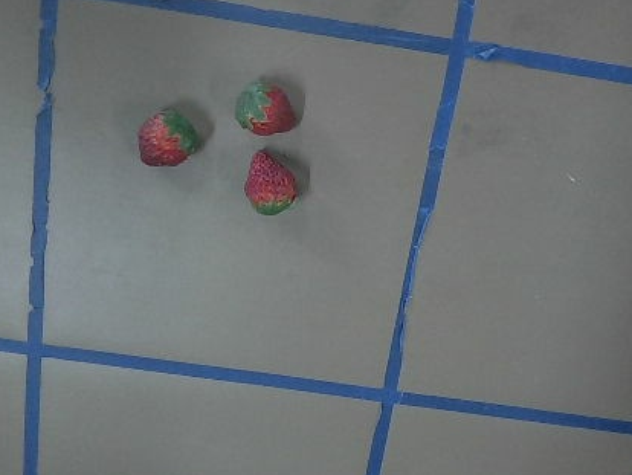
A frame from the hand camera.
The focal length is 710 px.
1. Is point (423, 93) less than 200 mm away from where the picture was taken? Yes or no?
no
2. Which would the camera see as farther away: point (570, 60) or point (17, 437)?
point (17, 437)
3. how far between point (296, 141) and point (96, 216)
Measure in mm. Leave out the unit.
137
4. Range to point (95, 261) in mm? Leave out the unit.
470
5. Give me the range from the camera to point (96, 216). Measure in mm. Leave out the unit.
461
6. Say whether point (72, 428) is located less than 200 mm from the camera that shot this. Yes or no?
no
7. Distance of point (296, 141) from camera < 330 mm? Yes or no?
no
